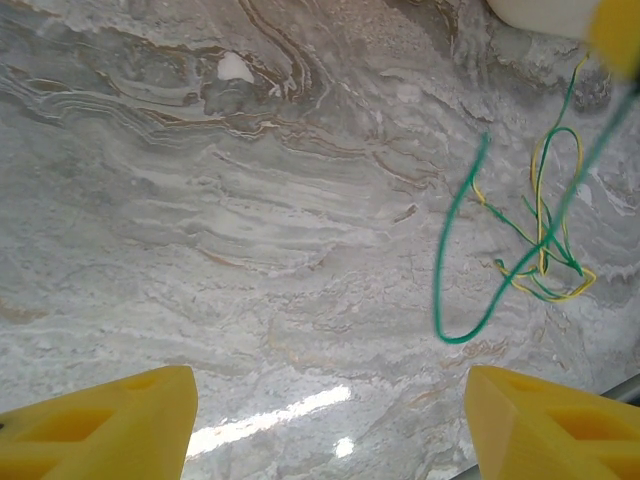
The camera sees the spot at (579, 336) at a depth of thirty-seven centimetres.
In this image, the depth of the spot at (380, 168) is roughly twenty-seven centimetres.
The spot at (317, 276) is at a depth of twenty-four centimetres.
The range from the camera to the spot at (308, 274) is twenty-four centimetres.
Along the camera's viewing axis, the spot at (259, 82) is twenty-four centimetres out.
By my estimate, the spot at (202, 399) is twenty-one centimetres from the camera.
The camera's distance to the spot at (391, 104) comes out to twenty-eight centimetres.
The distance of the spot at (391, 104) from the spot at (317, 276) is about fourteen centimetres.
